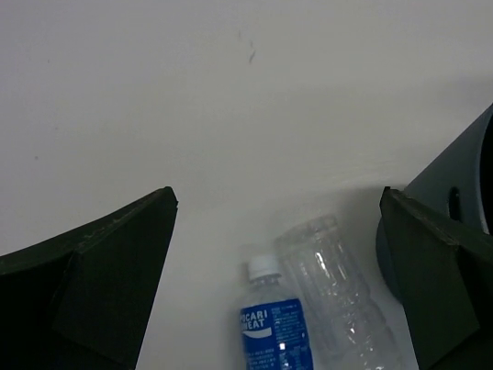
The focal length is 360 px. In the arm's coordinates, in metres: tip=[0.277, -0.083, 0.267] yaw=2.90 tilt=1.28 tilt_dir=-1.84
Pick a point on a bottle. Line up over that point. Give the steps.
Bottle: pixel (274, 333)
Spot straight below the gripper: (268, 259)
Offset right in the image ~ 0.006 m
Offset up in the image ~ -0.066 m
Image right, in the arm's axes = (cos(yaw), sin(yaw)) = (cos(2.90), sin(2.90)) = (-0.971, 0.239)
Image up, in the arm's axes = (-sin(yaw), cos(yaw)) = (-0.239, -0.971)
Move = offset right * image right + offset up * image up = 0.006 * (-0.971, 0.239) + (-0.066) * (-0.239, -0.971) = (0.010, 0.066) m
Target = tip + move = (0.277, -0.083) + (0.010, 0.066) = (0.287, -0.017) m
Distance to move = sqrt(0.010**2 + 0.066**2) = 0.067 m
Lined up before the move (within 0.02 m)? 0.067 >= 0.02, so no
